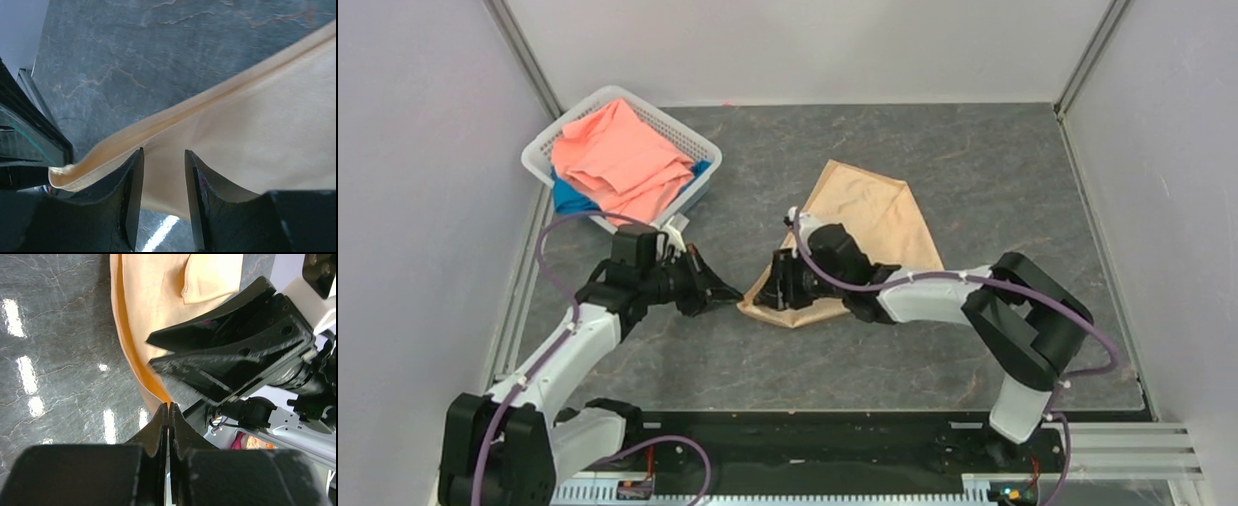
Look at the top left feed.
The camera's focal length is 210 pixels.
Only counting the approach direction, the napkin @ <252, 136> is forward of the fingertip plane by 2.1 cm.
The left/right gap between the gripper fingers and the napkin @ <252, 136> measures 7.2 cm right.
